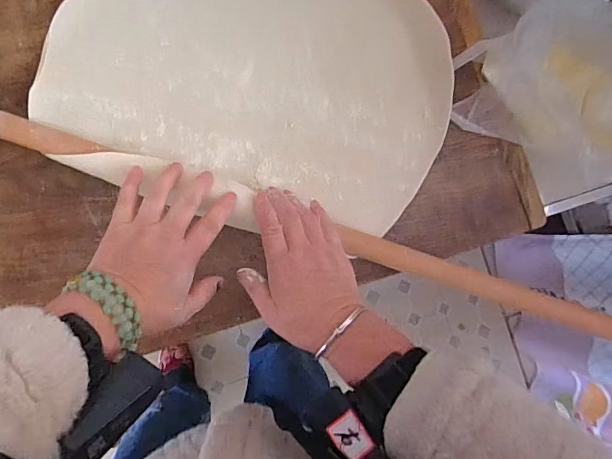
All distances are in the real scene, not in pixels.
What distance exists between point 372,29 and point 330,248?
253 mm

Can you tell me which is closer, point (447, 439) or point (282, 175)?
point (447, 439)

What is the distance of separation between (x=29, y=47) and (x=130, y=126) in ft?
0.449

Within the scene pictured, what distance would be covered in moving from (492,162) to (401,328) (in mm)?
907

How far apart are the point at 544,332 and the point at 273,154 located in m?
1.130

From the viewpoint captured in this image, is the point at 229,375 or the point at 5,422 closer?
the point at 5,422

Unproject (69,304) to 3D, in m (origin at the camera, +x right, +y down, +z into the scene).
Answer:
(-0.175, 0.054, 0.298)

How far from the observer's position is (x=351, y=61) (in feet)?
1.481

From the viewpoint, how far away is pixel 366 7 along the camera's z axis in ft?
1.452

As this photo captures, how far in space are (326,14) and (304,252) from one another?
268 mm

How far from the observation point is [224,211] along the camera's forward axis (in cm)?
38.2

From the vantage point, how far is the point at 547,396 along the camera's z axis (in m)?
1.345

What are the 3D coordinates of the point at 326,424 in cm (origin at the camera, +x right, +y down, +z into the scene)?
(1.3, 14.1, 32.4)

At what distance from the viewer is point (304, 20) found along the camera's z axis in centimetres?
43.6

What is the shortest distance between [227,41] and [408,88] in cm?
20.8

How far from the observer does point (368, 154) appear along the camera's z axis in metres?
0.460

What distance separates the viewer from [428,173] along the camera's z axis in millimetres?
474

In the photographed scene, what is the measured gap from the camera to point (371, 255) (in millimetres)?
448

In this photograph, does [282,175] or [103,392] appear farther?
[282,175]

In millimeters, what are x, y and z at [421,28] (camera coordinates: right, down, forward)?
(126, -222, 442)

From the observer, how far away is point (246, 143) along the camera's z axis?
1.416ft

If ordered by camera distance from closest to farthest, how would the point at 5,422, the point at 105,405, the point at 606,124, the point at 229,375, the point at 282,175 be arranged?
the point at 5,422, the point at 105,405, the point at 282,175, the point at 606,124, the point at 229,375

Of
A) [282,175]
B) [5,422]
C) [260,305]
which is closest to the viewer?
[5,422]
